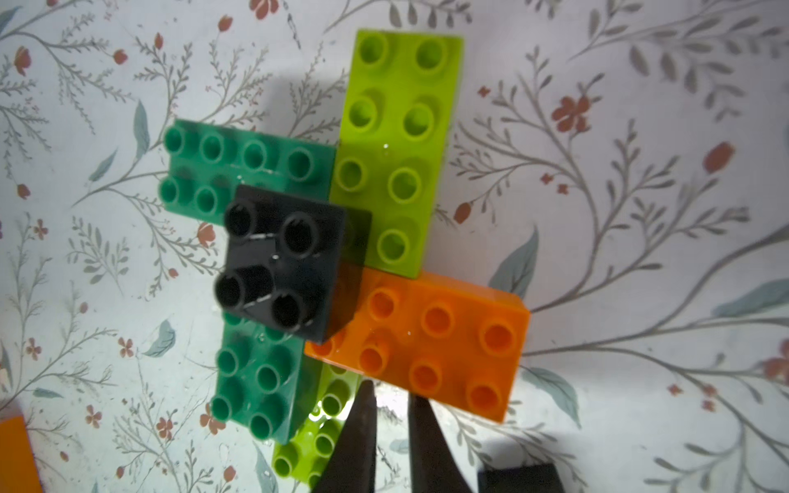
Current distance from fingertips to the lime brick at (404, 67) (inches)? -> approx. 3.8 in
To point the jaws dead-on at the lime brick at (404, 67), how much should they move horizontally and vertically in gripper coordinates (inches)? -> 0.1 in to the right, 3.7 in up
